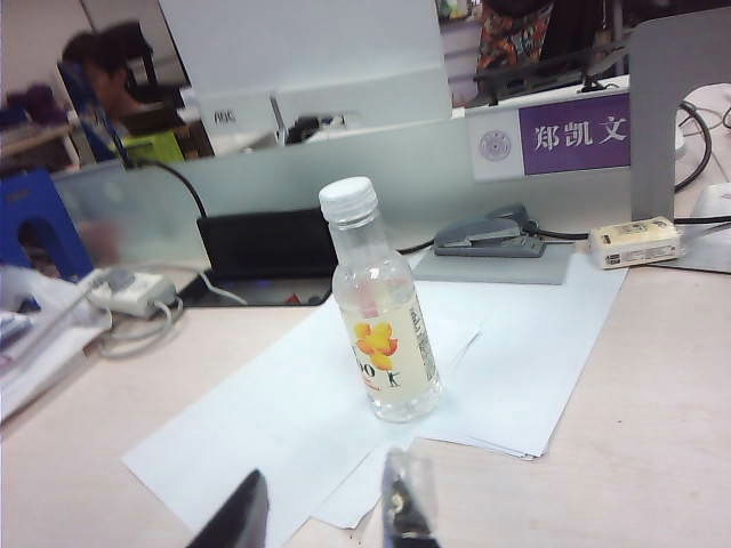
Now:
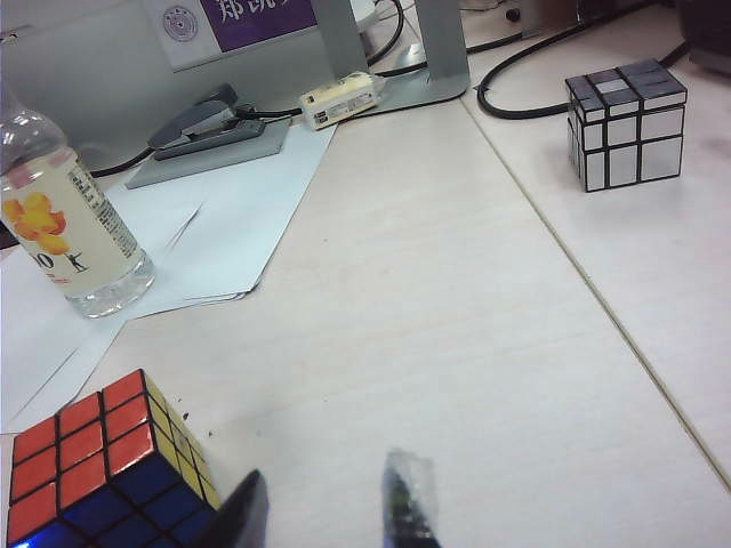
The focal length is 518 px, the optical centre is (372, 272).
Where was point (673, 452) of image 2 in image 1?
out of view
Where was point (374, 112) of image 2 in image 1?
[673, 266]
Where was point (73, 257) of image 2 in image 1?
[392, 374]
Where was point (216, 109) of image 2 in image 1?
[506, 225]
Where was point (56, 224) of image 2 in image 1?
[389, 347]
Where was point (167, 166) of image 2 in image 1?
[447, 264]
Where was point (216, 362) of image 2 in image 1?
[506, 530]
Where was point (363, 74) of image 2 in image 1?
[668, 224]
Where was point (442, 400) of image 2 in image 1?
out of view
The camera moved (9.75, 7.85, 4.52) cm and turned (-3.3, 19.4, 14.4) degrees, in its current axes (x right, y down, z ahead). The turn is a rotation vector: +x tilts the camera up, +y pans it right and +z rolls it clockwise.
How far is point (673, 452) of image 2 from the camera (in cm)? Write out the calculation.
In image 1: out of view, so can't triangulate
Estimated depth ≈ 19.8 cm
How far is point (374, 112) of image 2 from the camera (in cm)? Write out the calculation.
In image 1: (673, 266)
Lens distortion: small
With the camera's turn undone = (673, 266) rotated by (3.3, -19.4, -14.4) degrees = (460, 193)
Shift in x = 460 - 374 = 86 px
Pixels from centre = 460 - 372 = 88 px
Depth = (focal length * move right - pixels from centre * move ahead) / shift = (518 * 9.75 - 88 * 4.52) / 86 = (5050.5 - 397.76) / 86 = 4652.74 / 86 = 54.1 cm
